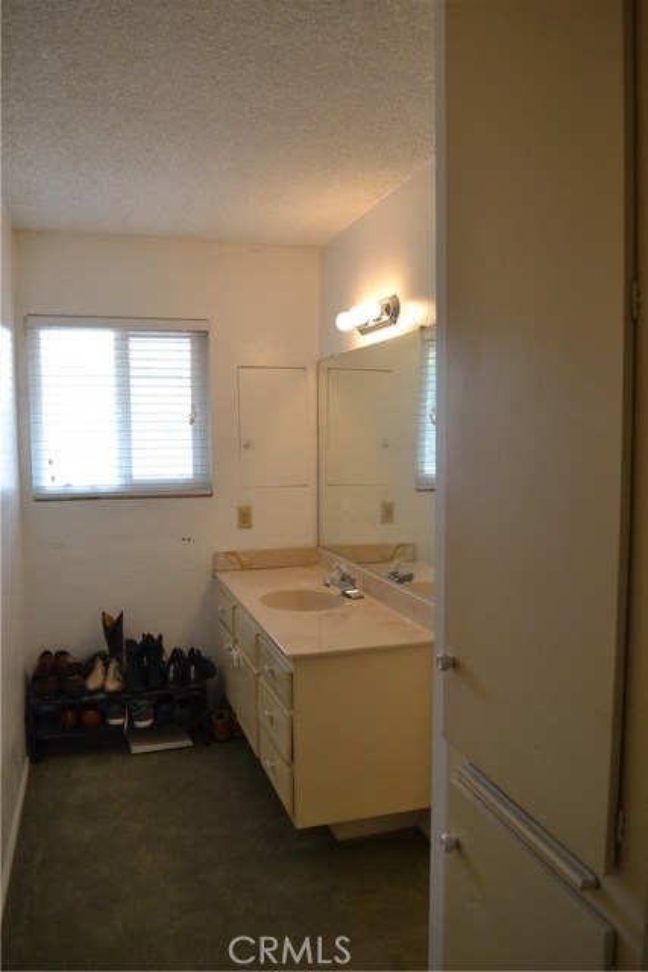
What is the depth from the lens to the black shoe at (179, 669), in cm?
316.4
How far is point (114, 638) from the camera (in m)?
3.197
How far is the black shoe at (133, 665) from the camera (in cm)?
308.0
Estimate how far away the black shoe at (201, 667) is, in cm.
319.9
